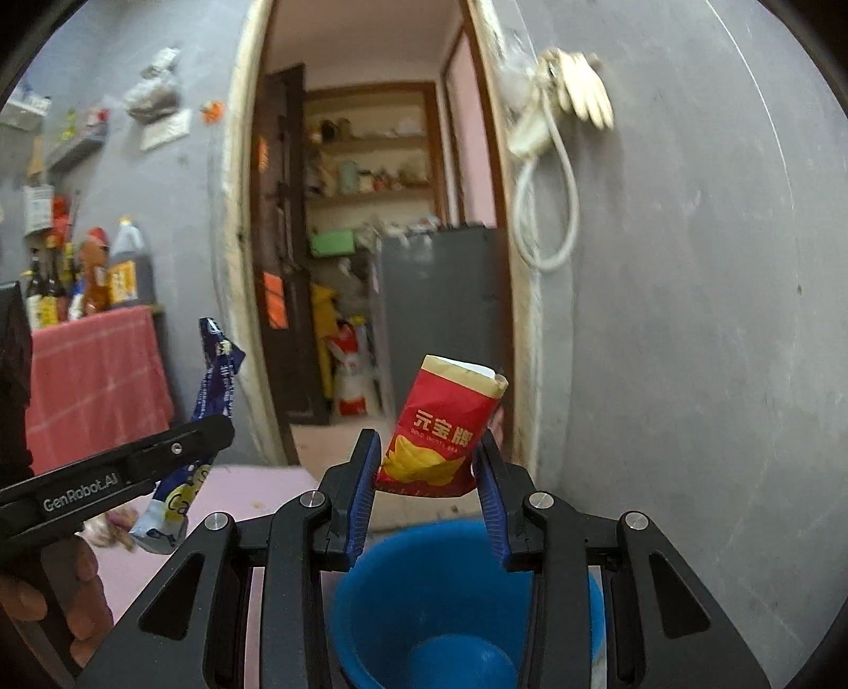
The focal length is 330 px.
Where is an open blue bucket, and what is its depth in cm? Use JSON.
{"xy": [424, 594], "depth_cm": 36.5}
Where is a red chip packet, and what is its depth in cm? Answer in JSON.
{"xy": [440, 440], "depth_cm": 9.1}
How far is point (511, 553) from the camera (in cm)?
6.2
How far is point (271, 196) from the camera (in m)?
1.347
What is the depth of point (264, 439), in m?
0.773
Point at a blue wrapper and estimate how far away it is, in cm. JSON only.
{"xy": [212, 387], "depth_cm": 14.5}
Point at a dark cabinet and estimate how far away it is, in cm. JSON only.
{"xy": [440, 296], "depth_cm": 112.6}
